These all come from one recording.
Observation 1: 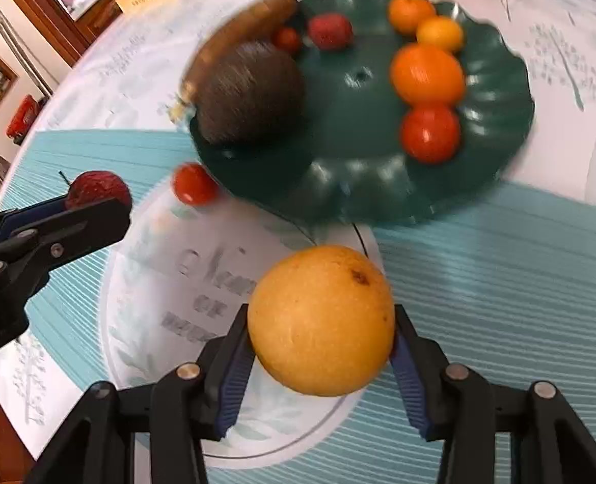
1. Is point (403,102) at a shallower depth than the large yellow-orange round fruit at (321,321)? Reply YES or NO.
NO.
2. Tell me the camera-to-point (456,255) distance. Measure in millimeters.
149 millimetres.
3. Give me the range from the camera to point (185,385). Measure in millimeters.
74 millimetres.
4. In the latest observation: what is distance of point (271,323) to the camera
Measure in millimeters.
95 millimetres.
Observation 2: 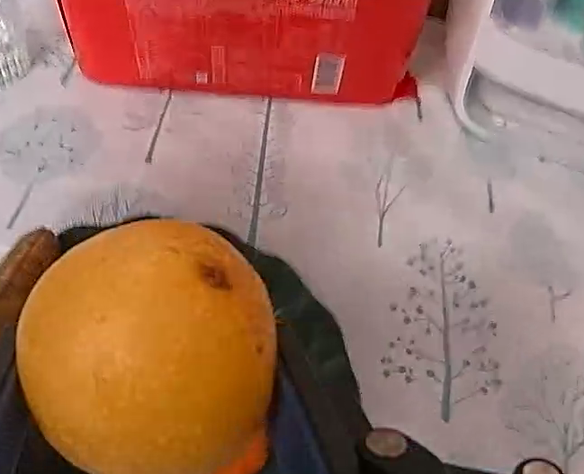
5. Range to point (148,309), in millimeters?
89 millimetres.
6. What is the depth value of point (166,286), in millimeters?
92 millimetres.
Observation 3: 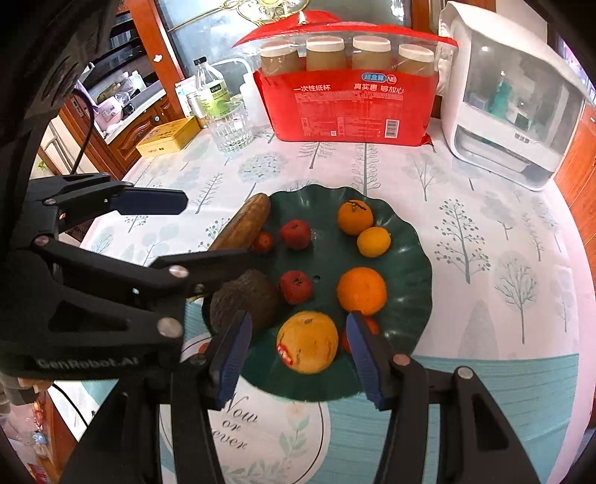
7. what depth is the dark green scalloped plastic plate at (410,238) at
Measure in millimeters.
225 millimetres.
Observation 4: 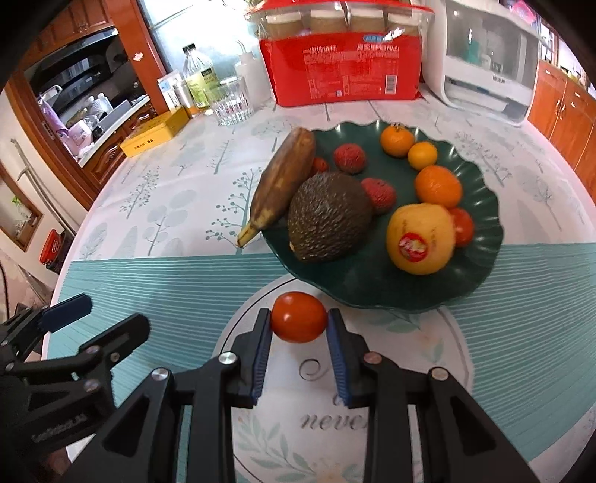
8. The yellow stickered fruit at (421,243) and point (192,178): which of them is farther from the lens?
Point (192,178).
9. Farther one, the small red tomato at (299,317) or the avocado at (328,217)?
The avocado.
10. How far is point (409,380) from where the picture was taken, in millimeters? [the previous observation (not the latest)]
64 millimetres.
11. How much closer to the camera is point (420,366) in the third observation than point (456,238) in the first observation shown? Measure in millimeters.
81 millimetres.
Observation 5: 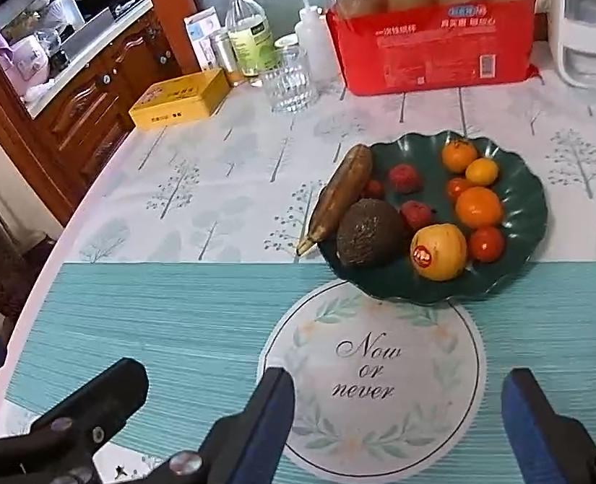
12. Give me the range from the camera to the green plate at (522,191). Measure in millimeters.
416 millimetres.
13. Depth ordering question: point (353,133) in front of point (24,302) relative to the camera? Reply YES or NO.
YES.
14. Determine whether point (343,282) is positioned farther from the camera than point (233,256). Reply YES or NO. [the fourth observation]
NO.
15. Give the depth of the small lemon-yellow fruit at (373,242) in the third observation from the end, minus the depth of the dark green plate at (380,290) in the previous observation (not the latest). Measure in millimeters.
75 millimetres.
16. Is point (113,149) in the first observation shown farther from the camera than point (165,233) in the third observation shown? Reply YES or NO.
NO.
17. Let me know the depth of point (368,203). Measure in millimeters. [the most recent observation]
415 millimetres.
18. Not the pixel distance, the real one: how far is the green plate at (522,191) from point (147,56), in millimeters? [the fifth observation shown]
1924 millimetres.
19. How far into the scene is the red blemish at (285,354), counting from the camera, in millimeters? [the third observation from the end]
167 millimetres.
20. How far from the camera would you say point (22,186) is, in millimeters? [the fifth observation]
1365 millimetres.
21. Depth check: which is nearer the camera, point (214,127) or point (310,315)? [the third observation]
Point (310,315).
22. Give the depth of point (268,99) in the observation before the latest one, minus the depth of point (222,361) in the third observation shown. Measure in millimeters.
343 millimetres.
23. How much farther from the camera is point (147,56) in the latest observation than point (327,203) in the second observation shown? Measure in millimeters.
1472 millimetres.
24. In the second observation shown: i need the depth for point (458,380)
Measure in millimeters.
333 millimetres.
